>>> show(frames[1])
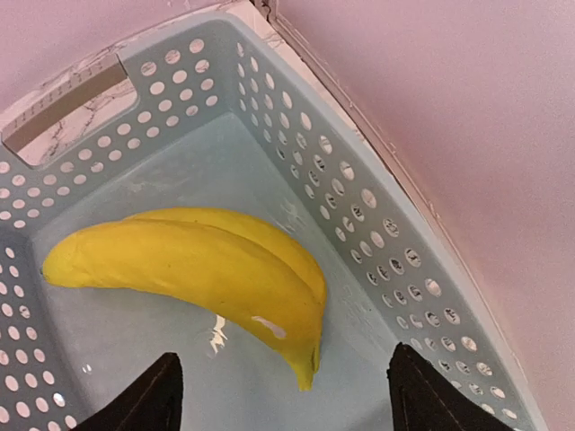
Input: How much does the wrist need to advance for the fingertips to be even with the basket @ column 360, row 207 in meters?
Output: 0.059 m.
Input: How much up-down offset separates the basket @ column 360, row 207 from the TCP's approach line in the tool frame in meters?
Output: 0.032 m up.
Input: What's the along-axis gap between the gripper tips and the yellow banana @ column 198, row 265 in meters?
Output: 0.030 m.
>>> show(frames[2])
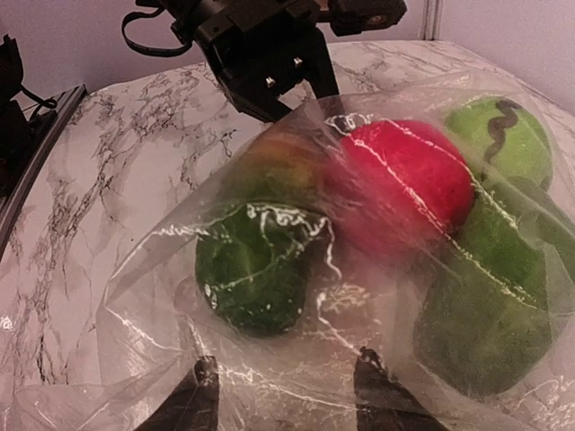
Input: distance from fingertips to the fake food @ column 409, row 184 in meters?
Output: 0.085 m.
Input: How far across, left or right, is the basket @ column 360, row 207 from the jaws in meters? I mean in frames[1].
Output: 0.034 m right.
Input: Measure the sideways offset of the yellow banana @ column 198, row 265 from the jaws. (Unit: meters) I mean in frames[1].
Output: 0.031 m left.
